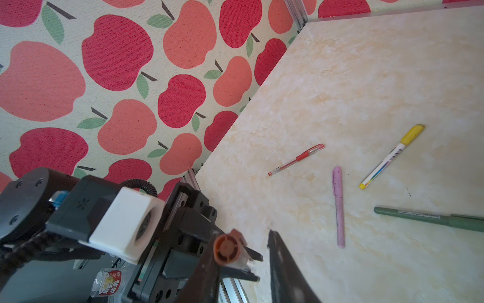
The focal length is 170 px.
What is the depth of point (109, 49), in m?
0.449
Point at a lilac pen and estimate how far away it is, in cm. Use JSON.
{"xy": [336, 172], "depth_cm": 34.2}
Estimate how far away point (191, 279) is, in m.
0.062
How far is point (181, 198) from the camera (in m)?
0.185
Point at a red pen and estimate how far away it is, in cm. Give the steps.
Location: (320, 146)
Endpoints: (268, 174), (323, 144)
Size in the image = √((323 − 268)² + (174 − 144)²) = 63 px
True size ≈ 15.1 cm
Depth = focal length × true size / size in the image = 170 × 15.1 / 63 = 40.7 cm
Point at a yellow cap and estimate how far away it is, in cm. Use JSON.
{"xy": [417, 128], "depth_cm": 29.1}
